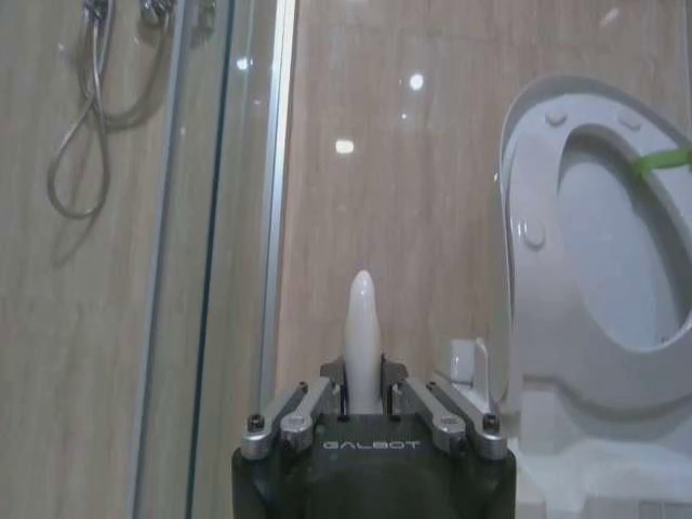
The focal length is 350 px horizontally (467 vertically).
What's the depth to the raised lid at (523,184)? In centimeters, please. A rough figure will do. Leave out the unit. 58
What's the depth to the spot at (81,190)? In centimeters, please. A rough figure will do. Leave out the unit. 83
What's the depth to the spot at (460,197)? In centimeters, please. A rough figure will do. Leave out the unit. 88
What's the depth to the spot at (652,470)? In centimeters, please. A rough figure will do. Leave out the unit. 40
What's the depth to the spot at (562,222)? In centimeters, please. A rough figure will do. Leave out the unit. 61
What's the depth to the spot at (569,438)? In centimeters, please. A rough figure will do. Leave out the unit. 46
